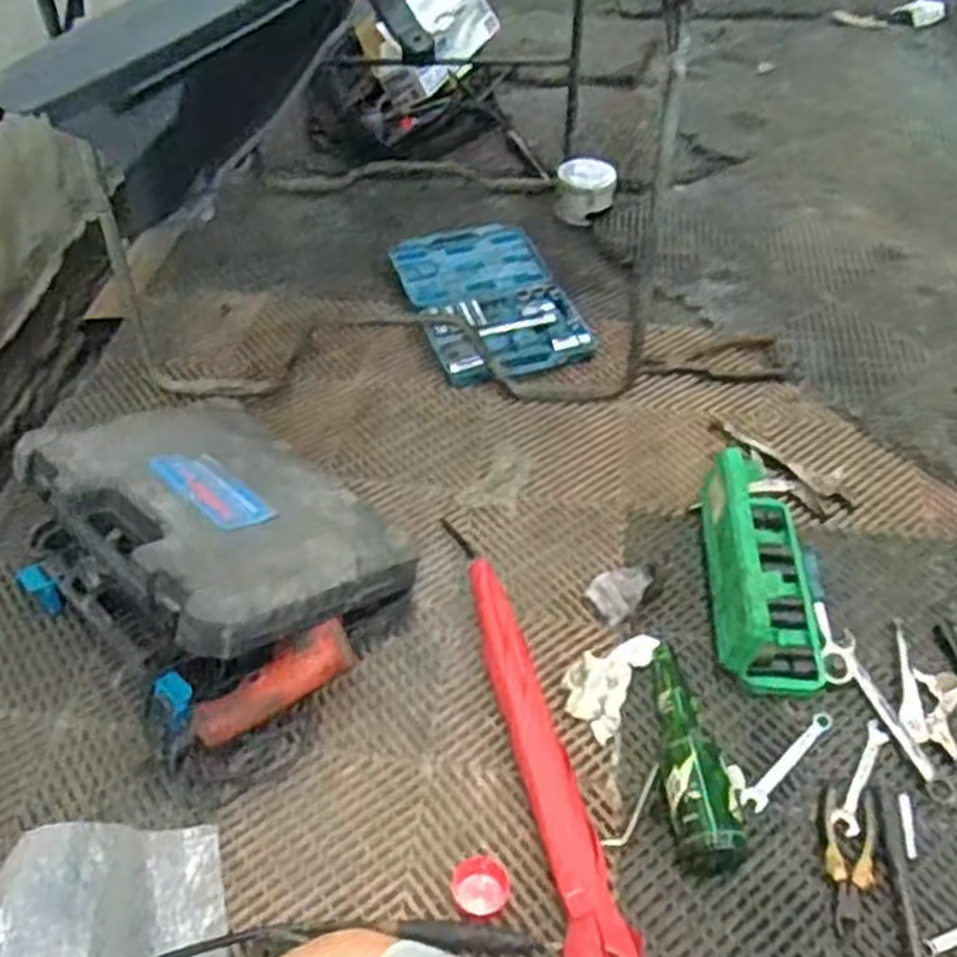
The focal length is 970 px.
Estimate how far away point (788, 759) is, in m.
1.026
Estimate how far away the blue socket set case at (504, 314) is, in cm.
154.3
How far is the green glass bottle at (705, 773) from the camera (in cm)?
100.8
